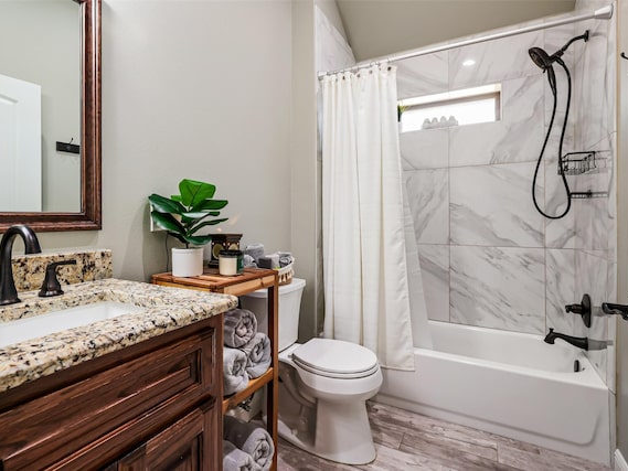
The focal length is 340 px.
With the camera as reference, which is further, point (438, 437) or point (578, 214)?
point (578, 214)

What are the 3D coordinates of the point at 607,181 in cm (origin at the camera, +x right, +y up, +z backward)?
(139, 26, -169)

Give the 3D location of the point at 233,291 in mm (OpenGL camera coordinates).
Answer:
(-287, -199, -1193)

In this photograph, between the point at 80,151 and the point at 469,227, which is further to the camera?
the point at 469,227

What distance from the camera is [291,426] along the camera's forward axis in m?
1.85

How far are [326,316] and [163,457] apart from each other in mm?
1504

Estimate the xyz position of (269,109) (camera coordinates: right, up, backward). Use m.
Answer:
(-0.27, 0.76, -2.04)

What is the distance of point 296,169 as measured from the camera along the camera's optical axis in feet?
7.45

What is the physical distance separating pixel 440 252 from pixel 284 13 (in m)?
1.99

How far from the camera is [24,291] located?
3.01ft

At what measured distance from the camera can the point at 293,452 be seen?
172 cm

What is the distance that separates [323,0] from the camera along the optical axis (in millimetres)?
2292

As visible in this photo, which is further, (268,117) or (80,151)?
(268,117)

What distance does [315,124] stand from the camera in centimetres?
221

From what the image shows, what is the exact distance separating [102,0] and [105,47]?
0.51ft

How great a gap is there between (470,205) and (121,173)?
2292 mm

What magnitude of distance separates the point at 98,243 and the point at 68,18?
73 centimetres

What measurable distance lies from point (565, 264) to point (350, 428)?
178cm

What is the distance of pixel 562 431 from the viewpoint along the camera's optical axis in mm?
1737

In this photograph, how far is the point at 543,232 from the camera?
2378 mm

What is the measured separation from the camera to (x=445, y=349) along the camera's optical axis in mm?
2554

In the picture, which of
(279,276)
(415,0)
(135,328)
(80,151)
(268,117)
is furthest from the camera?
(415,0)

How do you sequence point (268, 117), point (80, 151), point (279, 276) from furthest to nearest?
point (268, 117), point (279, 276), point (80, 151)
